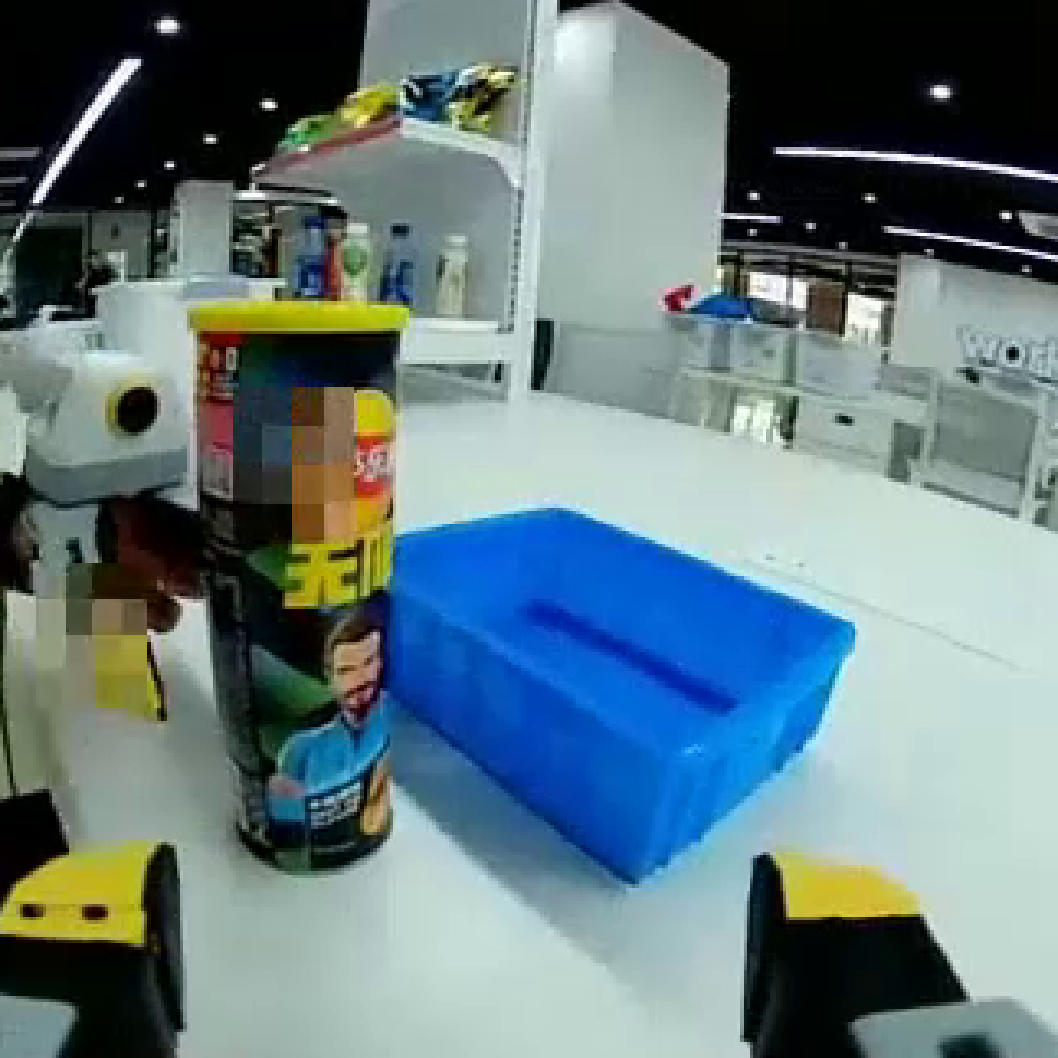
> Camera-to-yellow lid range, in cm? Digits only.
17.1
> need width of the can located at (293, 375)
I need it in cm. Digits only.
5.7
> Which is the closer of the two, the blue box or the can located at (293, 375)?
can
